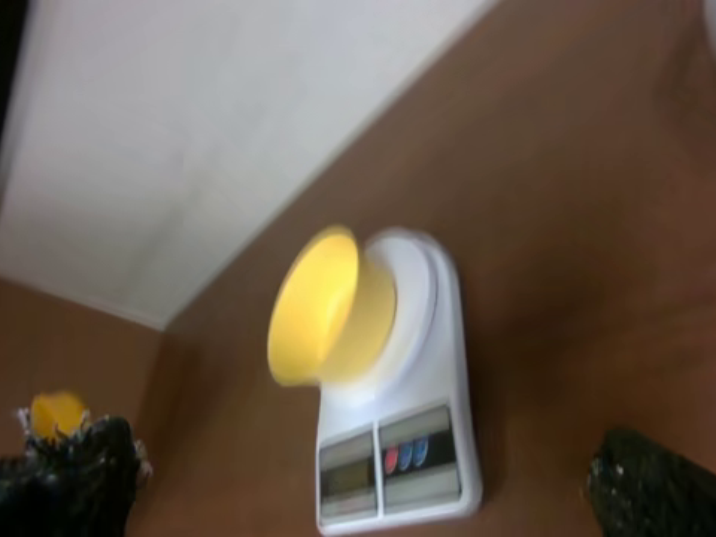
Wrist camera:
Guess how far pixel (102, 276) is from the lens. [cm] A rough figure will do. 97 cm
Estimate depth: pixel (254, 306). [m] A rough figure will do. 0.69 m
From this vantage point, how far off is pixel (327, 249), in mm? 390 mm
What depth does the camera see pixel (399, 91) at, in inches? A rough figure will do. 23 in
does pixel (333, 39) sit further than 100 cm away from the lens no
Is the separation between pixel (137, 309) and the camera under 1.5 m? yes
